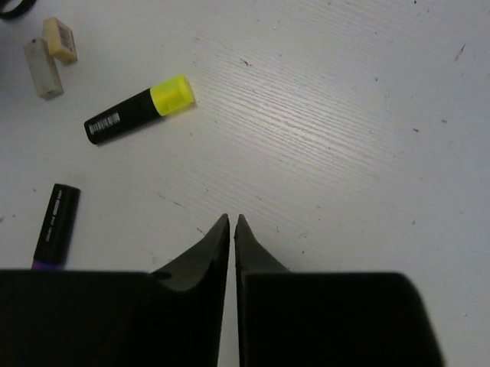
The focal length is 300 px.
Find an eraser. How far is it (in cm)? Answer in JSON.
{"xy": [58, 36], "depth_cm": 26.8}
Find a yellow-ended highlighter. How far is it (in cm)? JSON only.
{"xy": [169, 97], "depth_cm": 25.4}
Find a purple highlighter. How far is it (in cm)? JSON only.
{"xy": [53, 242], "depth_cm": 27.4}
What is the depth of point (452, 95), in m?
0.232
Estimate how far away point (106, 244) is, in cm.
28.0
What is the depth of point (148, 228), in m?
0.273
